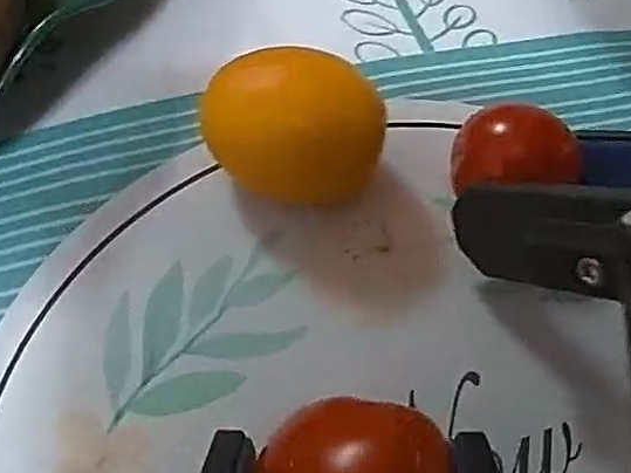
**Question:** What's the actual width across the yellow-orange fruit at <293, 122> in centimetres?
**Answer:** 3.6

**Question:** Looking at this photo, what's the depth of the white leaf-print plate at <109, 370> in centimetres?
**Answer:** 13.1

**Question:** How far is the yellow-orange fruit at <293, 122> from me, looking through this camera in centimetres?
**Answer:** 12.9

